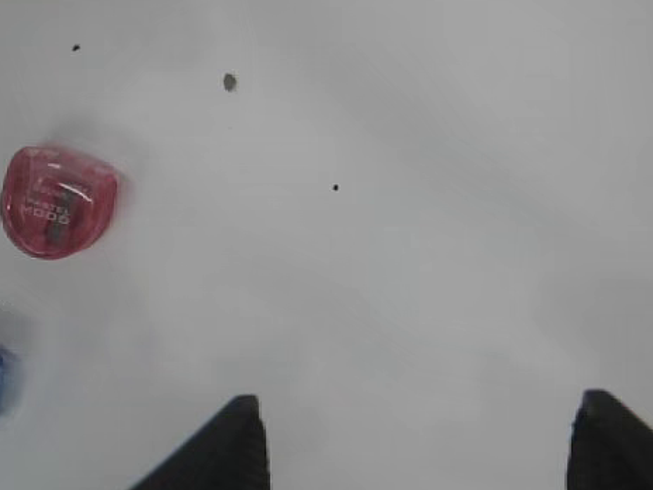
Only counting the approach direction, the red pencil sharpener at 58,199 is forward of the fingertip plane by 6.0 inches.
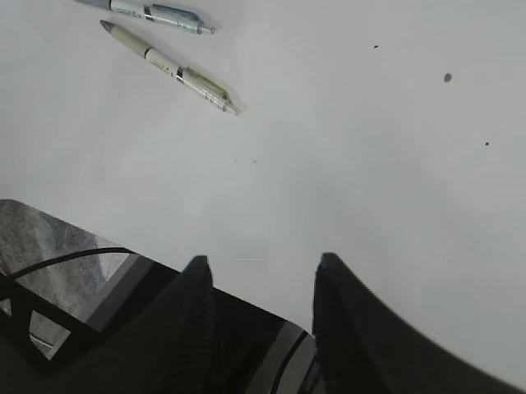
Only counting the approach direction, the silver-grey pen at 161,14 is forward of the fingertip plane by 10.8 inches.
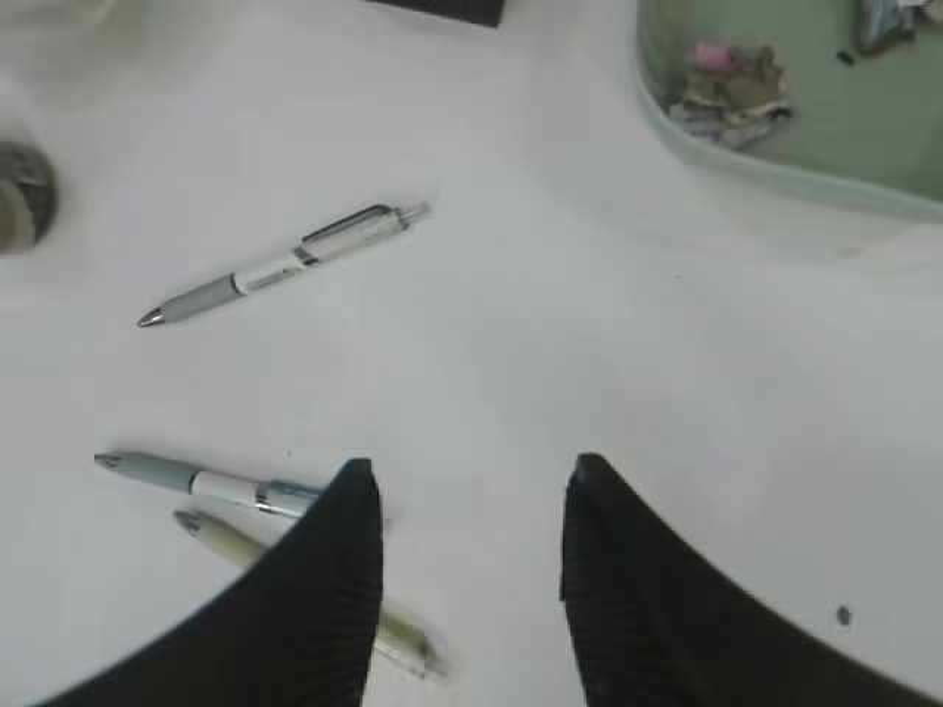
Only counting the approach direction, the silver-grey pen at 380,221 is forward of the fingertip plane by 8.3 inches.
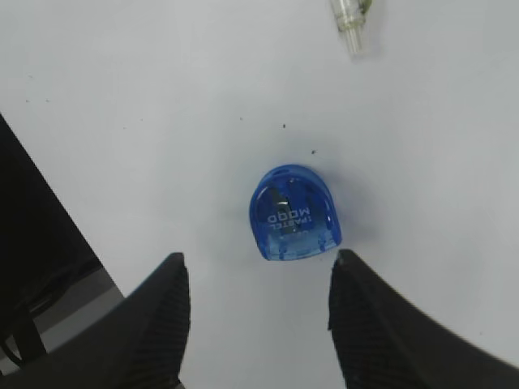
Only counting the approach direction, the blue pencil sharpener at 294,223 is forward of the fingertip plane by 1.7 inches.
